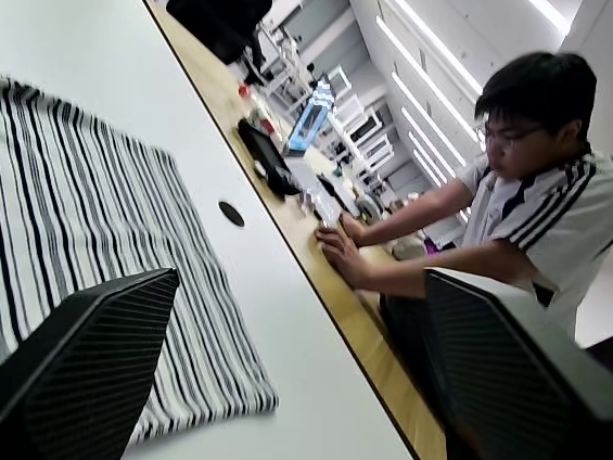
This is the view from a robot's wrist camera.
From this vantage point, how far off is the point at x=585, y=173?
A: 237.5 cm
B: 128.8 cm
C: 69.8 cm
C

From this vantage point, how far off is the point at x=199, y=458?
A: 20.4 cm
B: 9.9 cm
A

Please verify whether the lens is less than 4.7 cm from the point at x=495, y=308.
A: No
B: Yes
A

